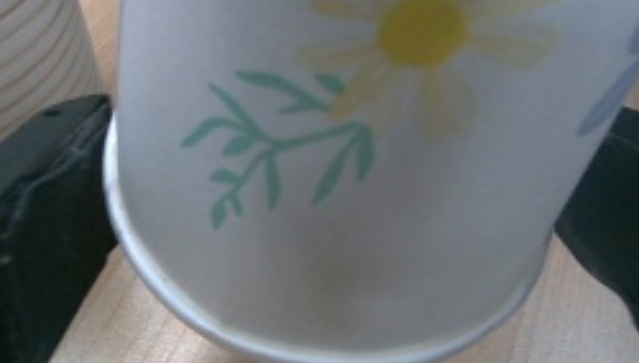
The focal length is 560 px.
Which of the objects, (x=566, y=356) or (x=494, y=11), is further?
(x=566, y=356)

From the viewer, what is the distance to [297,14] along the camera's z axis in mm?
45

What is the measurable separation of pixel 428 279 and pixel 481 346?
0.326 feet

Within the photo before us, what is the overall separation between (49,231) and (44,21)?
0.213 feet

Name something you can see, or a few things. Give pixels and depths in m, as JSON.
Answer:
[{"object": "cup", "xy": [377, 83], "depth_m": 0.048}]

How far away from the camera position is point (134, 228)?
0.248 feet

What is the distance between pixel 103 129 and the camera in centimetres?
8.5

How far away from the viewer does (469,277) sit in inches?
2.59

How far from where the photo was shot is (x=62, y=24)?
0.126 m

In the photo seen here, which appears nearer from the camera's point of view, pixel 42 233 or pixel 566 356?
pixel 42 233

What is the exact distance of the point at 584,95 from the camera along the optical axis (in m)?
0.053

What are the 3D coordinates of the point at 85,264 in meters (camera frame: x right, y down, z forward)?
(-0.035, 0.012, 0.083)

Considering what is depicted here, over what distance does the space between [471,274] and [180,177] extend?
3.5 cm

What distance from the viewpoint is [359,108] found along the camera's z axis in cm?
4.9

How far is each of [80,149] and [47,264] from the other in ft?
0.054

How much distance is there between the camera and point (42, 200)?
72mm

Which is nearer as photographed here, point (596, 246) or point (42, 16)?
point (596, 246)

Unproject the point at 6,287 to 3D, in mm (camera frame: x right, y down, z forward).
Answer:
(-39, 13, 69)
